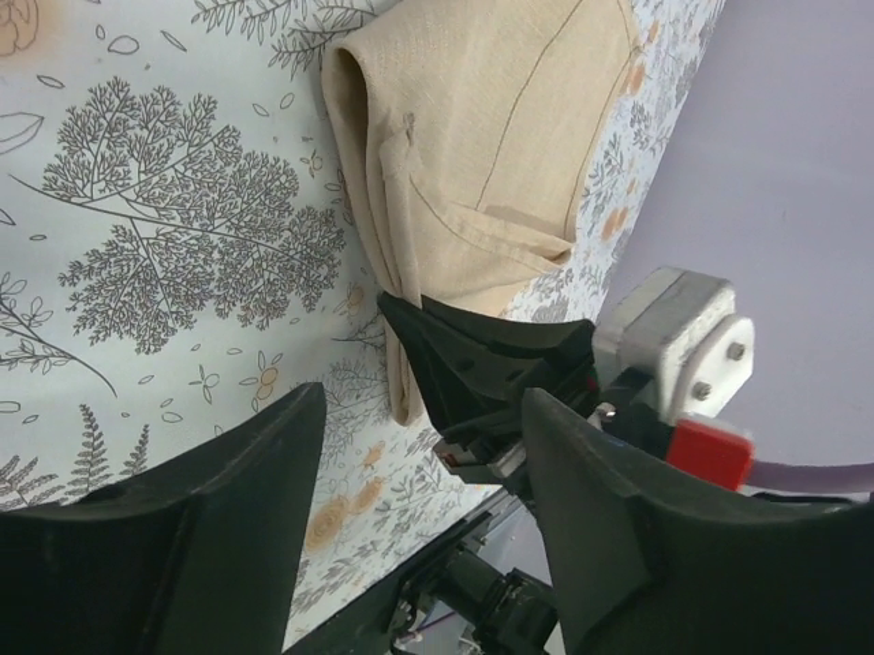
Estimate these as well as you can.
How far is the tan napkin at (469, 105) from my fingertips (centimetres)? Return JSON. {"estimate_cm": 19.5}
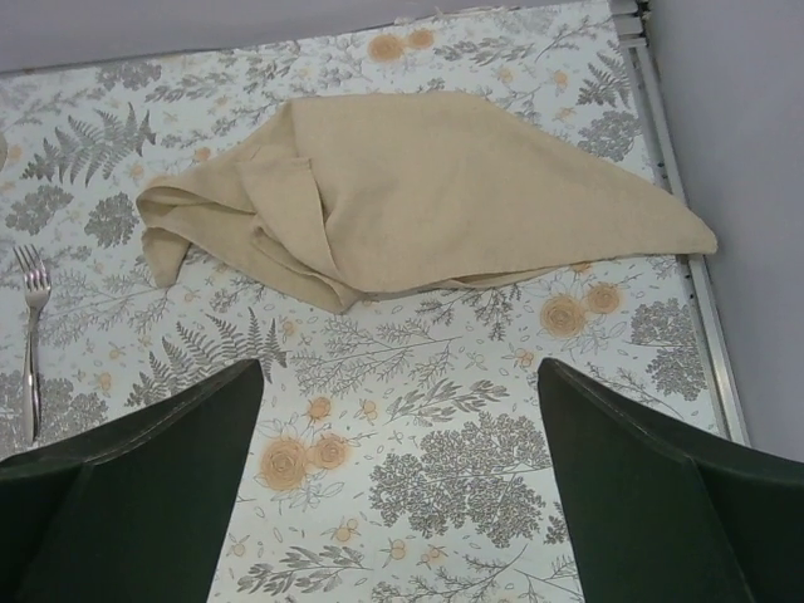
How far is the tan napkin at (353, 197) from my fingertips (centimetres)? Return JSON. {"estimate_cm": 34.4}
